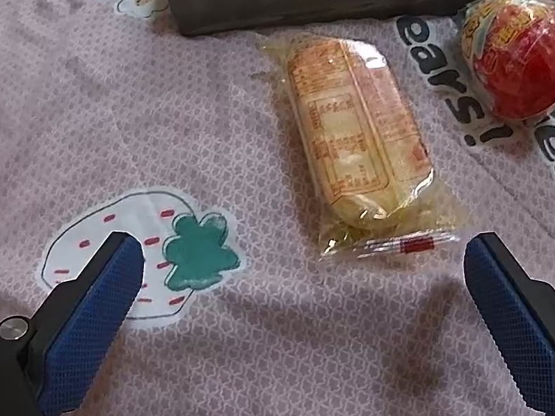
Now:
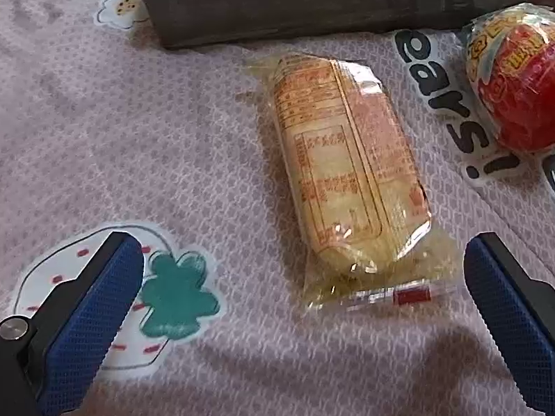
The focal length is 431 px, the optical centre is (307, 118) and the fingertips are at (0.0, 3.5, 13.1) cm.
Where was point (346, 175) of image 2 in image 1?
[355, 136]
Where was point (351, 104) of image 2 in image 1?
[358, 76]
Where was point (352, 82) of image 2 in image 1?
[358, 57]
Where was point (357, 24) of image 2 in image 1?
[361, 10]
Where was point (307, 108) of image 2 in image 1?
[318, 80]
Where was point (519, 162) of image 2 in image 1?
[512, 132]
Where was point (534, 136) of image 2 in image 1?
[524, 104]
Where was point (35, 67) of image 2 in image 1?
[60, 52]
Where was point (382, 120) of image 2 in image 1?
[386, 89]
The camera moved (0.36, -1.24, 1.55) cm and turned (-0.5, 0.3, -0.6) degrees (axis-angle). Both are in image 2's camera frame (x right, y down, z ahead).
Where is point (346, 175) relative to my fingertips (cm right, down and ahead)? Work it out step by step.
Same point in image 1: (355, 136)
Lens distortion: small
Without the rotation = (355, 136) rotated by (0.5, -0.3, 0.6) degrees = (353, 133)
Shift in y = 133 - 175 = -42 px
Pixels from centre = 133 - 118 = 15 px
Depth = (focal length · move down - pixels from centre · move ahead) / shift = (431 · (-1.24) - 15 · 1.55) / (-42) = (-534.44 - 23.25) / (-42) = -557.69 / (-42) = 13.3 cm
Right of the camera = (x - centre x) · depth / focal length = (346 - 307) · 13.3 / 431 = 1.2 cm
Down from the camera = (y - centre y) · depth / focal length = (175 - 118) · 13.3 / 431 = 1.8 cm
Offset = (right, down, depth) - fingertips = (1.2, 1.8, 13.3) - (0.0, 3.5, 13.1) = (1.2, -1.7, 0.2) cm
Between the fingers? maybe
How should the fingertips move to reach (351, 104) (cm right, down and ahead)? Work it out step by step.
Same point in image 1: (358, 76)
Lens distortion: small
Without the rotation = (358, 76) rotated by (0.5, -0.3, 0.6) degrees = (356, 73)
Shift in y = 73 - 104 = -31 px
Pixels from centre = 73 - 118 = -45 px
Depth = (focal length · move down - pixels from centre · move ahead) / shift = (431 · (-1.24) - (-45) · 1.55) / (-31) = (-534.44 - (-69.75)) / (-31) = -464.69 / (-31) = 15.0 cm
Right of the camera = (x - centre x) · depth / focal length = (351 - 307) · 15.0 / 431 = 1.5 cm
Down from the camera = (y - centre y) · depth / focal length = (104 - 118) · 15.0 / 431 = -0.5 cm
Offset = (right, down, depth) - fingertips = (1.5, -0.5, 15.0) - (0.0, 3.5, 13.1) = (1.5, -4.0, 1.9) cm
Between the fingers? no
